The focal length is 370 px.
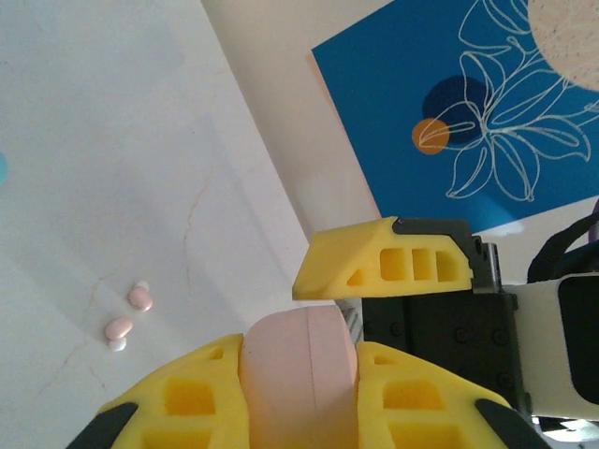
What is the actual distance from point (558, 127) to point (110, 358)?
0.673 metres

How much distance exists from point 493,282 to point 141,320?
285 mm

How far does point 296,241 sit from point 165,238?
0.951 feet

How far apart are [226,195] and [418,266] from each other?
1.326 ft

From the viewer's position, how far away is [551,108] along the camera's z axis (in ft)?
1.861

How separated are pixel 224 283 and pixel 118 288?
5.48 inches

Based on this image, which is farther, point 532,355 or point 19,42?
point 19,42

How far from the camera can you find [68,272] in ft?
0.921

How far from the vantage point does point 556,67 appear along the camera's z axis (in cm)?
55.2

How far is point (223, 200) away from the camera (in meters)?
0.491

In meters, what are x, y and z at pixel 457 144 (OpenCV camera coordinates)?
(0.268, -0.135, 0.624)

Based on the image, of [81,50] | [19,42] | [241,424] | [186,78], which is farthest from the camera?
[186,78]

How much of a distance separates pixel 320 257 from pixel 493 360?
8.3 centimetres

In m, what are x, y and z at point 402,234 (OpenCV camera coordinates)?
(0.034, 0.003, 0.122)

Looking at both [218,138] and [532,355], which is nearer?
[532,355]

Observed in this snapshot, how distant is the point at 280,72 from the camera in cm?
69.0

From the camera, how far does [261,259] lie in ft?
1.716

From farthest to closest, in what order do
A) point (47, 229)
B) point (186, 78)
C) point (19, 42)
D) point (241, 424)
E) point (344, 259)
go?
point (186, 78) > point (19, 42) > point (47, 229) > point (344, 259) > point (241, 424)

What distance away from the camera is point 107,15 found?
414 mm

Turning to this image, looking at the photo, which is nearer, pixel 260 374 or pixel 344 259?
pixel 260 374

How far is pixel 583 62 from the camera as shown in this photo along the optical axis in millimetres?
541

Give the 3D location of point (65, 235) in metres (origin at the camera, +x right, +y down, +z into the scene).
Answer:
(-0.185, 0.009, 0.288)

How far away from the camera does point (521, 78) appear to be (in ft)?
1.868
